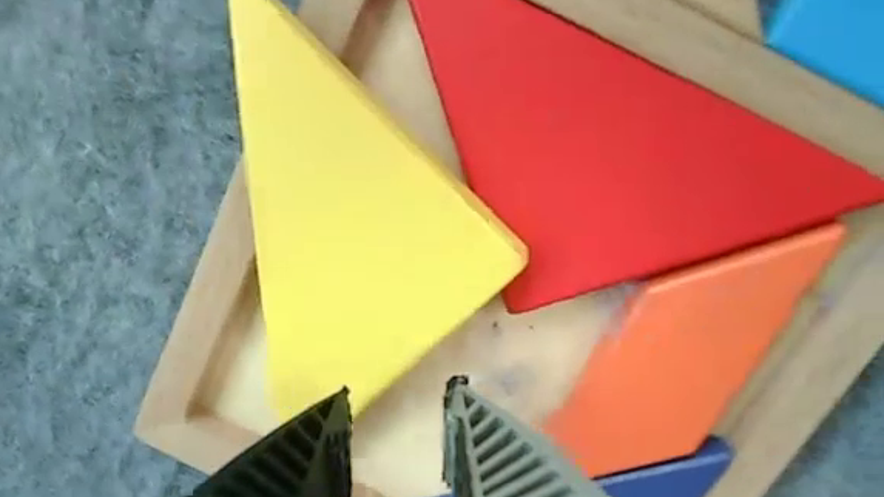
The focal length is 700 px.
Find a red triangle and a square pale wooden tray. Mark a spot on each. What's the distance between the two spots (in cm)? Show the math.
Red triangle: pixel (625, 172), depth ≈ 11.9 cm
Square pale wooden tray: pixel (679, 8), depth ≈ 11.2 cm
Difference in the image plane ≈ 2.5 cm
Depth difference = 11.9 - 11.2 = 0.7 cm
Straight-line distance = √(difference in the image plane² + depth difference²) = √(2.5² + 0.7²) = 2.6 cm
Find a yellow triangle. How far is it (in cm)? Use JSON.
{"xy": [378, 249], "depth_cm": 12.1}
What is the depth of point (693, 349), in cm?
12.6
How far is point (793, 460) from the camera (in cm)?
14.1
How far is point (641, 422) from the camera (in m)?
0.132
